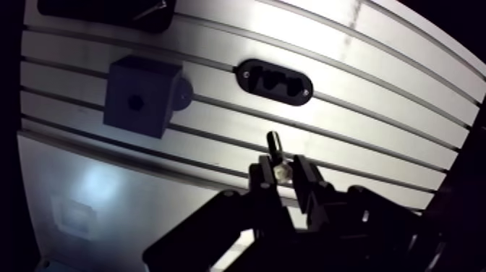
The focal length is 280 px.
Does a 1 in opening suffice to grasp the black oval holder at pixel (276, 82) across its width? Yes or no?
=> No
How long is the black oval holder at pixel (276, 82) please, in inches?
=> 4 in
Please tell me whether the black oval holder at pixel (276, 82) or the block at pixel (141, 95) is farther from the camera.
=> The black oval holder
